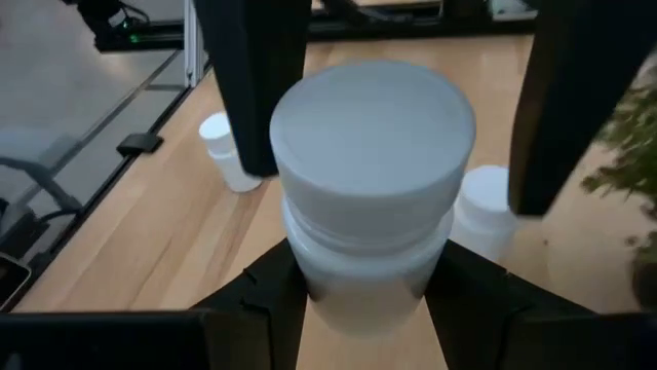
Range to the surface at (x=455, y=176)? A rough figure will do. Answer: around 54 mm
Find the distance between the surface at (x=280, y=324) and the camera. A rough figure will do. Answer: around 69 mm
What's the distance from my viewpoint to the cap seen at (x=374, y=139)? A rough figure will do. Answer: around 56 mm
